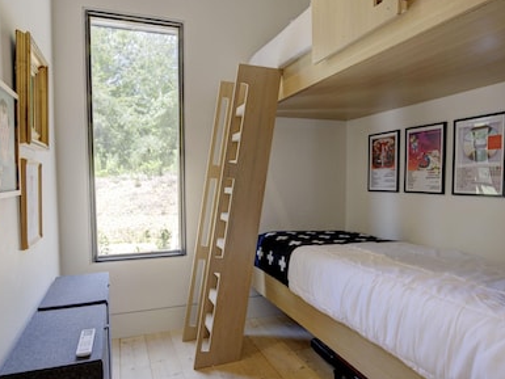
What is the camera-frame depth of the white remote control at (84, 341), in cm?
133.2
